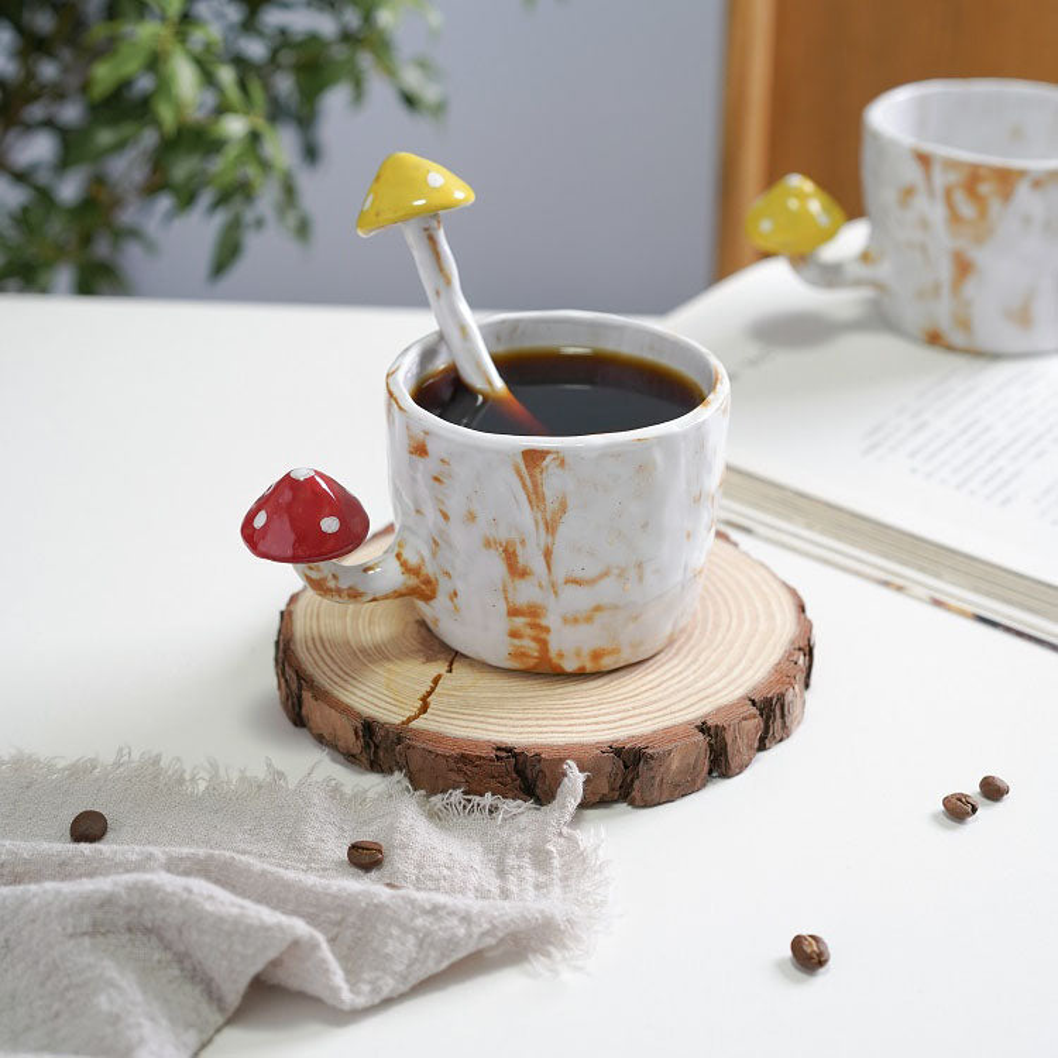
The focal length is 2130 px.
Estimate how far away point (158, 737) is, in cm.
58.2
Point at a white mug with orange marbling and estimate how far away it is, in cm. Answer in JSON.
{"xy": [549, 515], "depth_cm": 54.8}
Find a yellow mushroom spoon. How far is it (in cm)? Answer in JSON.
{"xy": [436, 264], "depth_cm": 58.0}
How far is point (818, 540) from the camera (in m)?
0.679
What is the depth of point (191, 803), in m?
0.551
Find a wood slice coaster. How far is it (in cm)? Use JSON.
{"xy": [555, 715], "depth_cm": 56.1}
